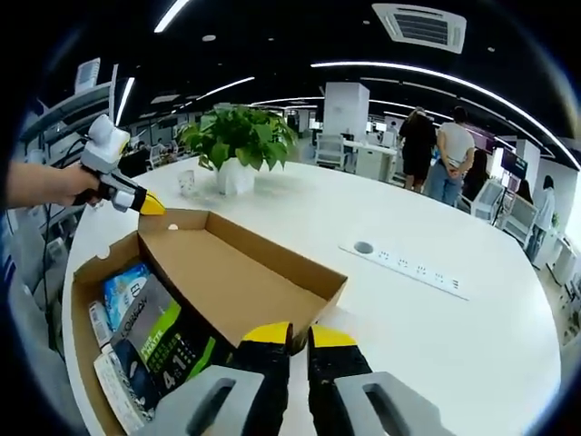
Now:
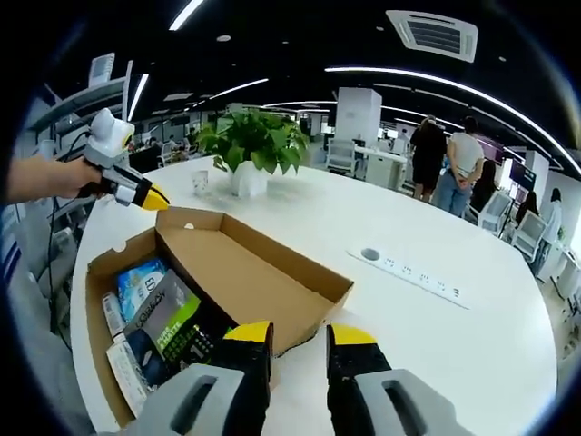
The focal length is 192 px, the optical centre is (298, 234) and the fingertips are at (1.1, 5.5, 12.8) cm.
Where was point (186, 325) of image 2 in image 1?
[167, 334]
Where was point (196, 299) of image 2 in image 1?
[177, 305]
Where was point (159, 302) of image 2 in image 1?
[141, 310]
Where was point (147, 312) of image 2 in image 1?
[131, 320]
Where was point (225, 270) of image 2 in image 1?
[209, 272]
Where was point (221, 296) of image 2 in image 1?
[203, 300]
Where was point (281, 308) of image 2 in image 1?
[271, 308]
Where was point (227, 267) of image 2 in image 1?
[211, 268]
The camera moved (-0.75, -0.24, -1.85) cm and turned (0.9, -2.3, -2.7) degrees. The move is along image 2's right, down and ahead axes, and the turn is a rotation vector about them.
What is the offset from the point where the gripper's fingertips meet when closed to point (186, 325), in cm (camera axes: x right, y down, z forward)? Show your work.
Same point in image 1: (167, 334)
Lens distortion: too large to triangulate
Estimated depth ≈ 14.7 cm
Right of the camera ≈ -10.8 cm
Down from the camera ≈ 8.8 cm
Offset = (right, down, depth) - fingertips = (-10.8, 8.8, 14.7) - (1.1, 5.5, 12.8) = (-11.9, 3.3, 1.9) cm
Between the fingers? no
